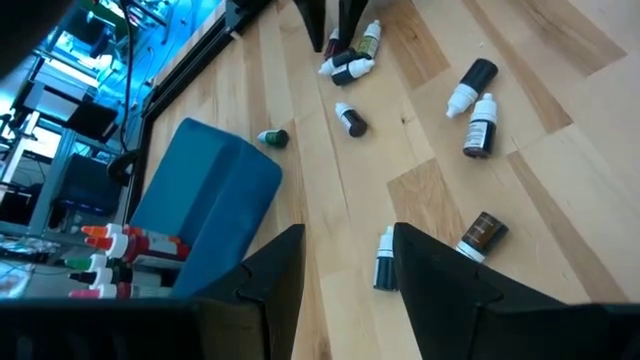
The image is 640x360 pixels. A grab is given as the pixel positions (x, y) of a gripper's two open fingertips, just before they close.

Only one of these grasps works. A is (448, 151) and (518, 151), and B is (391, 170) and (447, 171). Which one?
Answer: A

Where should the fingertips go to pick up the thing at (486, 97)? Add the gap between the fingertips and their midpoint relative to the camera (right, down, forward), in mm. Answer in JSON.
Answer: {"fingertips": [[459, 129], [515, 127]], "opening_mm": 39, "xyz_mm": [120, -40, 236]}

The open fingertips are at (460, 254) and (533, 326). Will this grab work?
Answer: No

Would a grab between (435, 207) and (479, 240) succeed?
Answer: No

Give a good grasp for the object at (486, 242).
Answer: [[462, 221], [514, 257]]

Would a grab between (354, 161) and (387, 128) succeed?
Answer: No

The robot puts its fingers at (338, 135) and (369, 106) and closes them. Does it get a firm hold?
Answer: Yes

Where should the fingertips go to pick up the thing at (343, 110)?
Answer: [[338, 133], [368, 106]]

